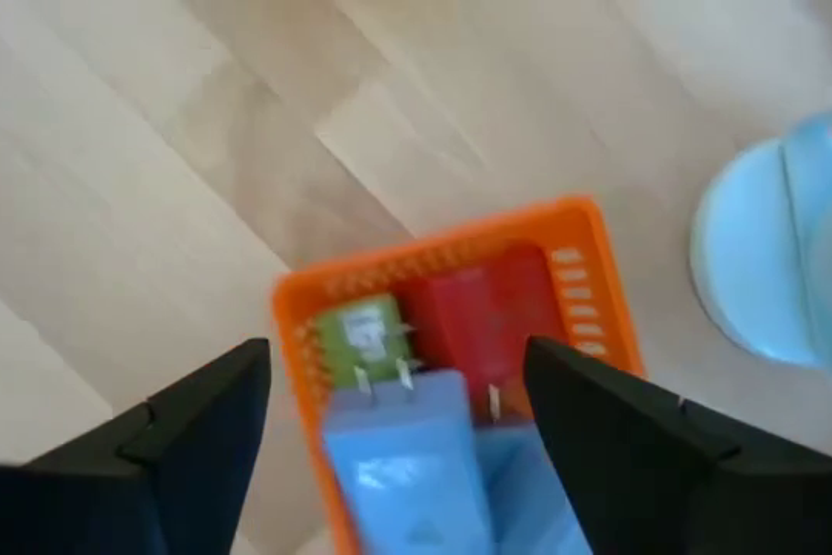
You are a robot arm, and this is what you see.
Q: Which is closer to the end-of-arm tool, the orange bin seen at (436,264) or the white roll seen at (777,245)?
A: The orange bin.
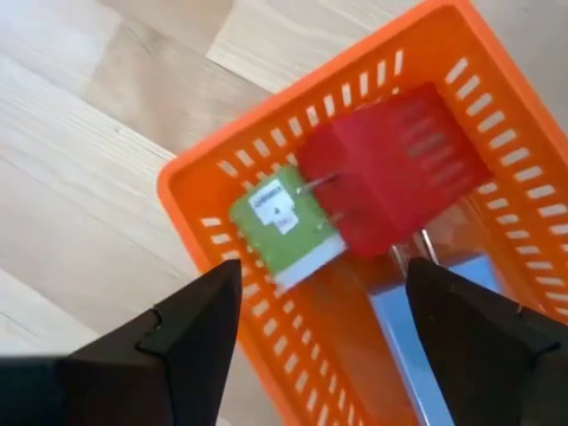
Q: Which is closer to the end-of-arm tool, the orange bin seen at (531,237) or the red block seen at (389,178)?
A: The red block.
